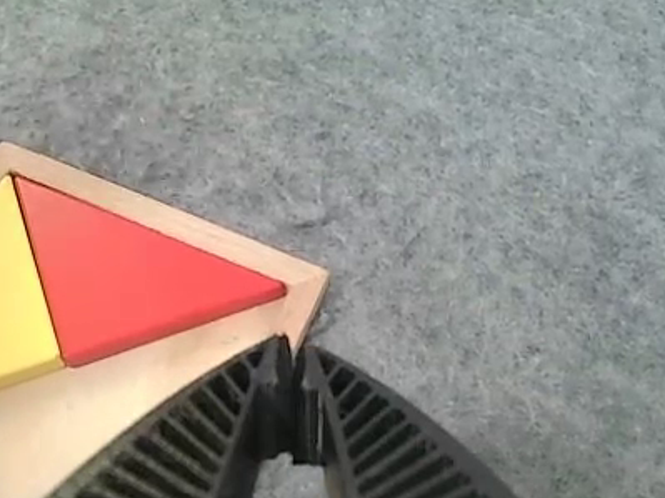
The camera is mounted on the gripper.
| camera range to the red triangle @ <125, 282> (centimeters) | 23.5 |
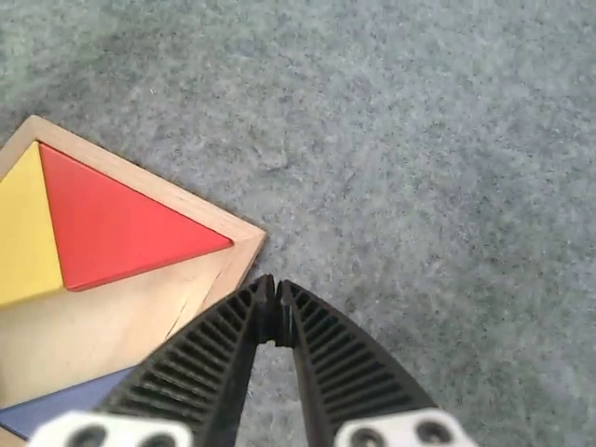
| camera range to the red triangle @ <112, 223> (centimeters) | 17.9 |
